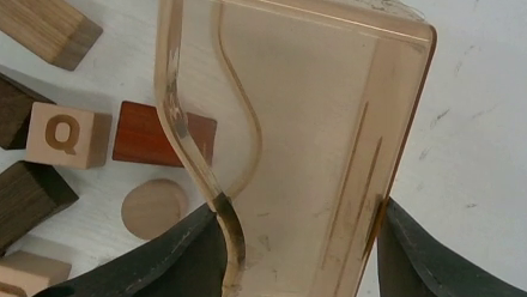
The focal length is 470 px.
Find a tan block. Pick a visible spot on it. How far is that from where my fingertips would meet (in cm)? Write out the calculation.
Where the fingertips would meet: at (303, 210), depth: about 14.9 cm
Tan block: at (66, 135), depth: about 23.4 cm
Forward = object depth - fingertip depth = 23.4 - 14.9 = 8.5 cm
Right of the fingertips: about -12.3 cm
Down from the fingertips: about -2.8 cm
Total distance = sqrt(forward^2 + right^2 + down^2) = sqrt(8.5^2 + (-12.3)^2 + (-2.8)^2) = 15.2 cm
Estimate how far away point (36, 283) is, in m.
0.233
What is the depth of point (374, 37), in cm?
11.5
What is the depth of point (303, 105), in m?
0.119
